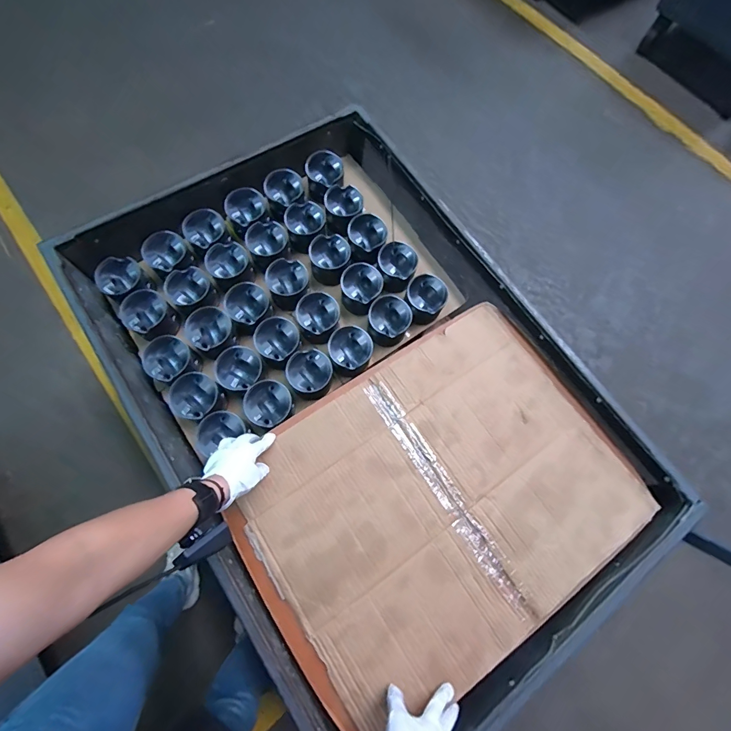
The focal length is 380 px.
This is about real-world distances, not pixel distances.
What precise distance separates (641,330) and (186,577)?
1.82m

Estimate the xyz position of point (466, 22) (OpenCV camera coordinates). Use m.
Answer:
(0.523, -1.774, 1.965)

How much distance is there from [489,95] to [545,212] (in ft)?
2.13

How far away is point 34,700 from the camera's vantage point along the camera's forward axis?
0.49m

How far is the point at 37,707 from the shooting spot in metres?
0.47

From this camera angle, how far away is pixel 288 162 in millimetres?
890

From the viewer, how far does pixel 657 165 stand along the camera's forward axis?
171.1 cm

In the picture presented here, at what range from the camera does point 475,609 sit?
613 mm

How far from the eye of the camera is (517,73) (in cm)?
179.8

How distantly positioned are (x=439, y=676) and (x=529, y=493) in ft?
1.05

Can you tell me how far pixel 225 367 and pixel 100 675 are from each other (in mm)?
501

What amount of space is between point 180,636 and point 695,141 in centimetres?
270.6

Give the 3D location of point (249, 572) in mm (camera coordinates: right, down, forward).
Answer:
(-188, 335, 616)

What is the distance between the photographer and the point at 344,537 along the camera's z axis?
2.091 ft

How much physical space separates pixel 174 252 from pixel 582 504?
95.7 centimetres

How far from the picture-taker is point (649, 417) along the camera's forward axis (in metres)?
1.42

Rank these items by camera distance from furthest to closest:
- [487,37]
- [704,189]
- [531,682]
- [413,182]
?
[487,37], [704,189], [413,182], [531,682]

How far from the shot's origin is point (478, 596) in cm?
62.0

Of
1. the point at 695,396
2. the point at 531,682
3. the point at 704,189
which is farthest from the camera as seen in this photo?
the point at 704,189

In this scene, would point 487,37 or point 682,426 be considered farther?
point 487,37

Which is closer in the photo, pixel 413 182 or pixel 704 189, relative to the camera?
pixel 413 182

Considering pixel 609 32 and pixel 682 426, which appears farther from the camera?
pixel 609 32

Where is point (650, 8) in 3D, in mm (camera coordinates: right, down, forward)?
(1413, -1767, 1883)
